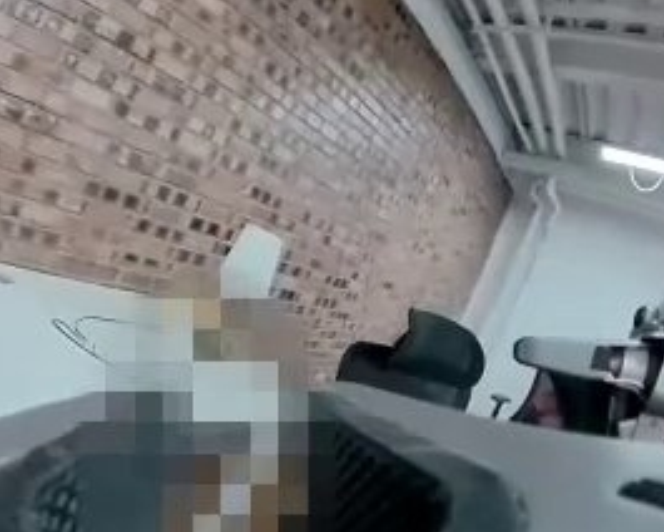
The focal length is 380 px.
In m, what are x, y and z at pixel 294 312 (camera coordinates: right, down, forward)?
(-0.174, 0.224, 1.828)

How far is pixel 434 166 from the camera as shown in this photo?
7.776ft

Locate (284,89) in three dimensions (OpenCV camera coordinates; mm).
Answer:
(-154, -636, 1268)

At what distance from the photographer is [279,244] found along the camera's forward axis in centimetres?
103.9

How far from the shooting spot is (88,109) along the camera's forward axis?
799 mm

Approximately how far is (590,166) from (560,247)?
80.9cm

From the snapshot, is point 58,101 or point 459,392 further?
point 459,392

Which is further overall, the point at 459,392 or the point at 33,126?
the point at 459,392

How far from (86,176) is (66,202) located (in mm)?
91

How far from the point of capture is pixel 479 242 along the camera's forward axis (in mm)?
3633

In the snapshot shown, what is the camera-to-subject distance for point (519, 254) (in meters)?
3.659

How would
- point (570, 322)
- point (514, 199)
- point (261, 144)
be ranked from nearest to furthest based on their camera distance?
point (261, 144) → point (570, 322) → point (514, 199)

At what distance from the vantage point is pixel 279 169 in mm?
1402

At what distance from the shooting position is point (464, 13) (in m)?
2.043

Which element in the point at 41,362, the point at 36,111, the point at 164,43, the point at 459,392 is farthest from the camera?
the point at 459,392

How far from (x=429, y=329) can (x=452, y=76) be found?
183.5 centimetres

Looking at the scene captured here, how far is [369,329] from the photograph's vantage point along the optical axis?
2.512m

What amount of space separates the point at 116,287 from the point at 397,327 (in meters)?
2.125

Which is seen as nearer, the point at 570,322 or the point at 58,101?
the point at 58,101

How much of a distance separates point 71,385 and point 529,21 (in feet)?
7.426

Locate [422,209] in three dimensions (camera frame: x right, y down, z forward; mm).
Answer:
(579, -348, 2442)

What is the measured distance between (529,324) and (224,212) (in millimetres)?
3224

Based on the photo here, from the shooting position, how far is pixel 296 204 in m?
1.550
